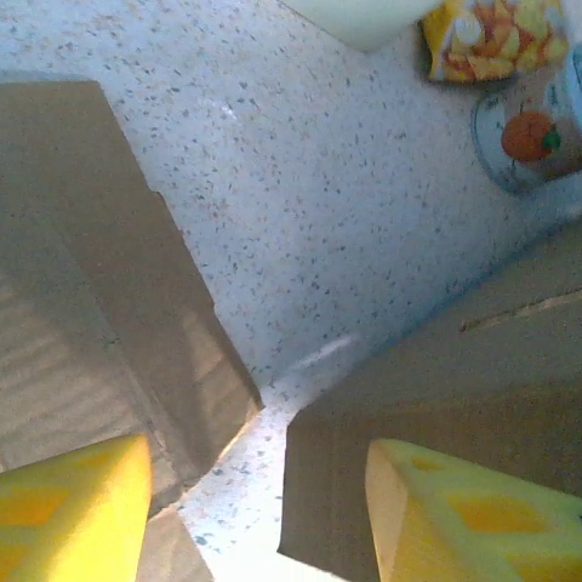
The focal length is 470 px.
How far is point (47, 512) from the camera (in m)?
0.068
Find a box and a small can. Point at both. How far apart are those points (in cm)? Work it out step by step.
Box: pixel (43, 278), depth: about 15.9 cm
Small can: pixel (563, 121), depth: about 27.3 cm
Difference across the image: about 27.0 cm
Depth difference = 27.3 - 15.9 = 11.4 cm
Total distance = sqrt(difference across the image^2 + depth difference^2) = sqrt(27.0^2 + 11.4^2) = 29.3 cm
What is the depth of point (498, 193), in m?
0.324
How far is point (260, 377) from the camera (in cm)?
21.2
